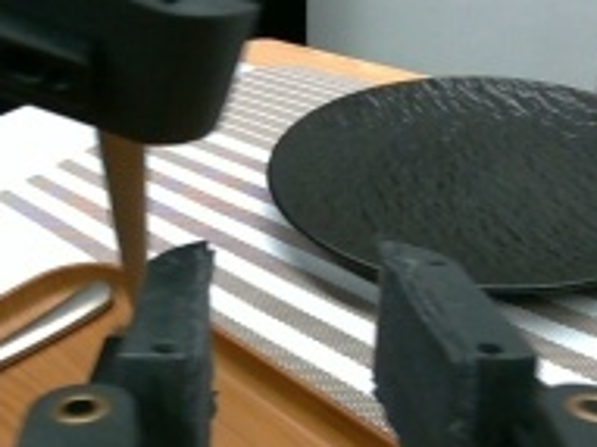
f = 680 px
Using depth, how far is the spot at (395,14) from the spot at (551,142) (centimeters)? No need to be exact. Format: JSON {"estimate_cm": 127}
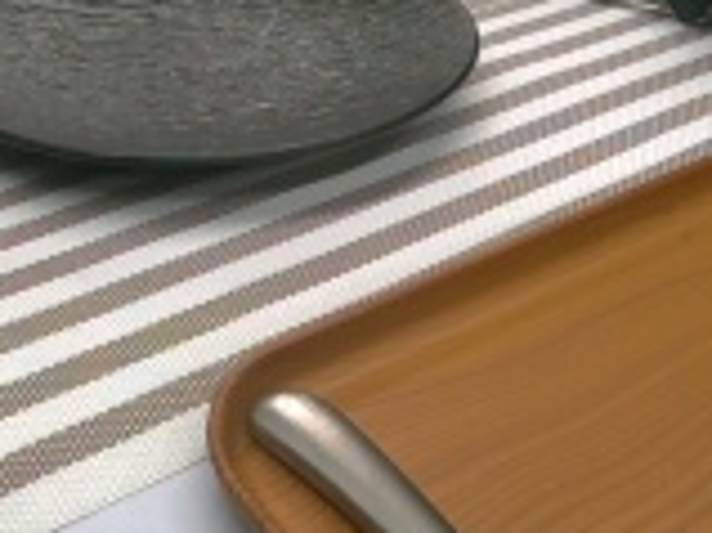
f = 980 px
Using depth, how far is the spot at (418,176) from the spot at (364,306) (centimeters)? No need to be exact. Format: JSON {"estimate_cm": 9}
